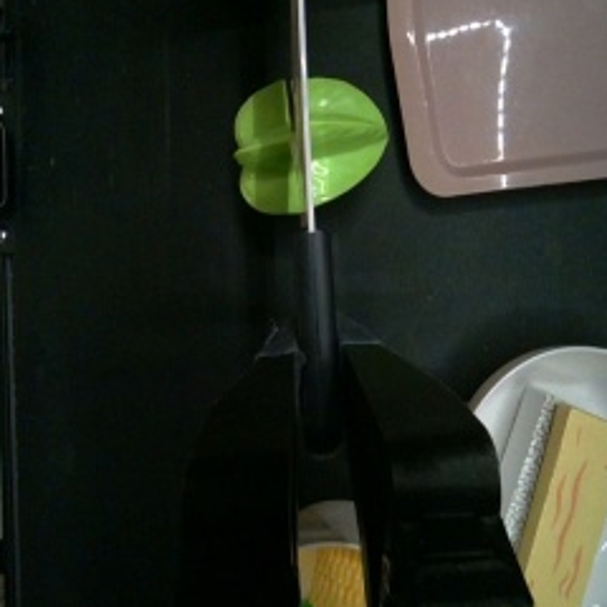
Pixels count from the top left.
Camera-wise, the spot at (x=264, y=446) or the spot at (x=560, y=545), which is closer?
Answer:
the spot at (x=264, y=446)
I'm wondering how far the spot at (x=560, y=545) is from the spot at (x=264, y=446).
Answer:
6.7 inches
Is the spot at (x=115, y=418) nearer than 5 inches to the camera or not? Return a boolean.
Answer:
false
Need the farther of the spot at (x=99, y=347) and the spot at (x=433, y=175) from the camera.
Answer:
the spot at (x=99, y=347)
Along the viewing direction, how far away is the spot at (x=312, y=256)?
Answer:
4.6 inches
Where along the depth axis is the spot at (x=517, y=36), counting from the camera?
Answer:
7.8 inches
Calculate the distance from the spot at (x=312, y=256) to the spot at (x=99, y=347).
Answer:
7.0 inches
Distance between the spot at (x=433, y=175) and the spot at (x=517, y=36) please
Answer:
2.7 inches
